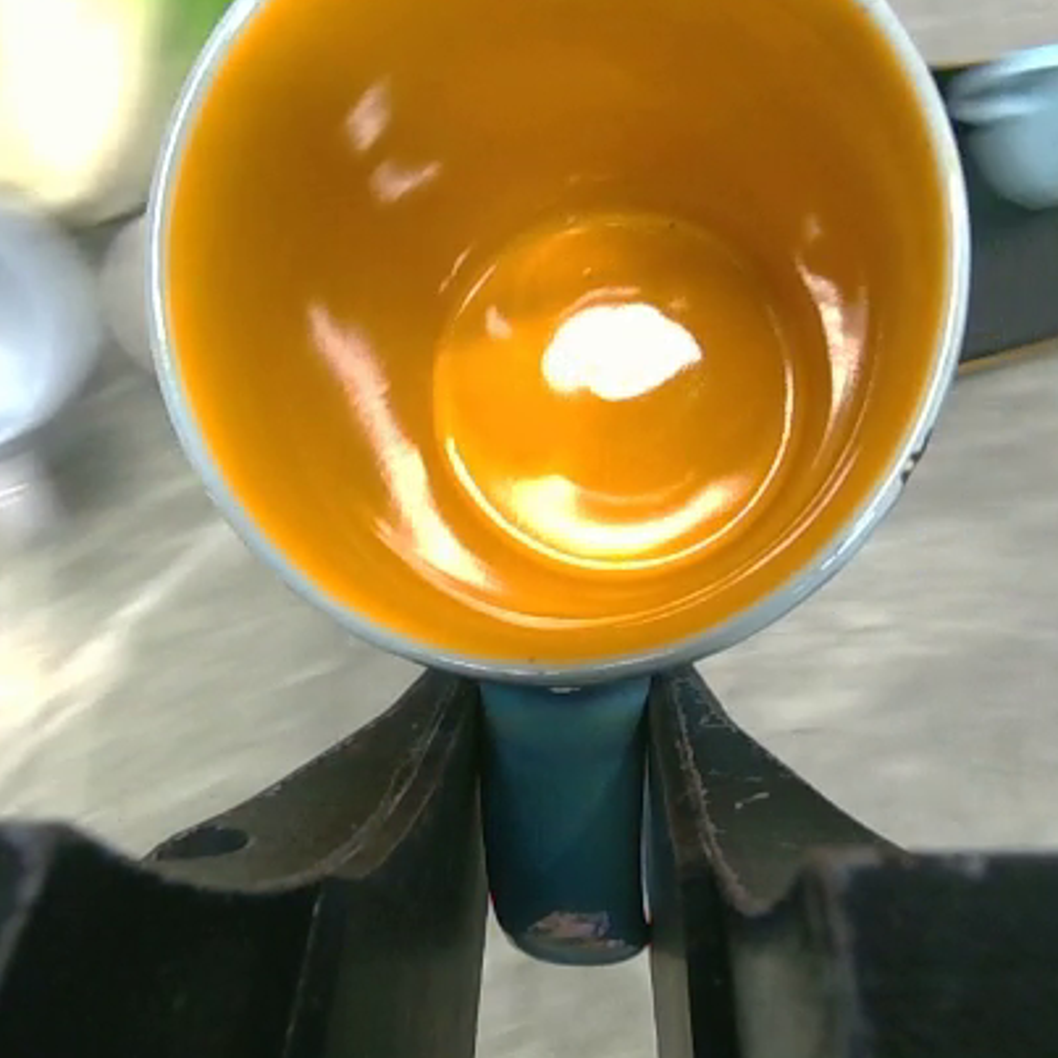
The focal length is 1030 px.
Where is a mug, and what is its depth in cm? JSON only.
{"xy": [560, 206], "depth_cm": 13.5}
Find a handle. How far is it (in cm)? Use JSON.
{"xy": [565, 749], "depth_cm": 12.0}
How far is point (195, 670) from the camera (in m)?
0.395
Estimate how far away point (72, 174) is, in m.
0.357
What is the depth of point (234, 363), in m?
0.107
